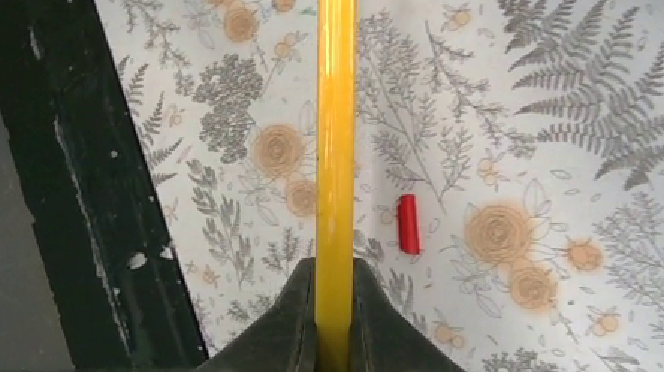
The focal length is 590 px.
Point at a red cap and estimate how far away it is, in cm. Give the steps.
Position in the image: (409, 235)
Edge pixels: (405, 194), (411, 254)
Span in the image = √((411 − 405)² + (254 − 194)²) = 60 px
Physical span ≈ 4.1 cm
Depth = focal length × physical span / span in the image = 590 × 4.1 / 60 = 40.3 cm
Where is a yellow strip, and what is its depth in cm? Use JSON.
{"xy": [332, 347], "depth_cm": 10.0}
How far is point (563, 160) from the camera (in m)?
0.388
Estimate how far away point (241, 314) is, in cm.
44.4
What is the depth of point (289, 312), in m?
0.104
